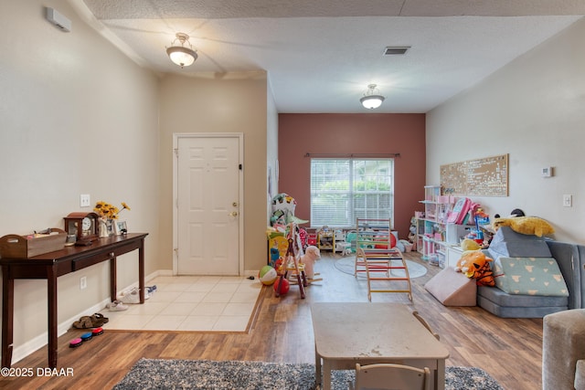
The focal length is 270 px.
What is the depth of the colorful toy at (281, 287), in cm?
317.9
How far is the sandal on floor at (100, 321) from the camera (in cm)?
245.9
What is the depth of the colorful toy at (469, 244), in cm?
352.8
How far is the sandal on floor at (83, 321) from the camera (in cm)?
239.5
